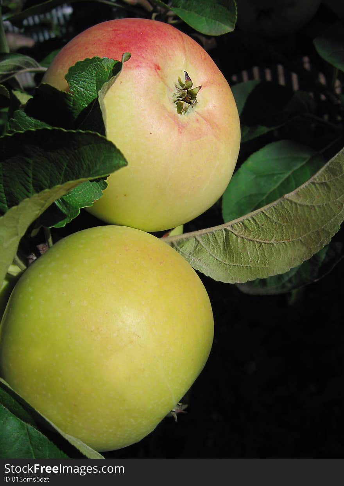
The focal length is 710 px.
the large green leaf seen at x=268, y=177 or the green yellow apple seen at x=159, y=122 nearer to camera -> green yellow apple
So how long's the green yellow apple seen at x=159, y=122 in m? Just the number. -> 0.073
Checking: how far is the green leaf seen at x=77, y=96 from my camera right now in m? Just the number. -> 0.232
